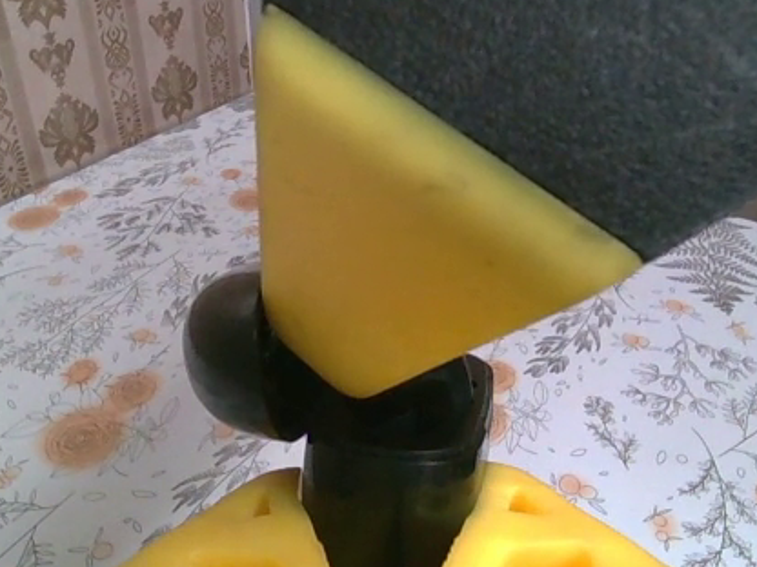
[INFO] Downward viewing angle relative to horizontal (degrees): 35
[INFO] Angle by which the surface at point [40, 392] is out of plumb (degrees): 90
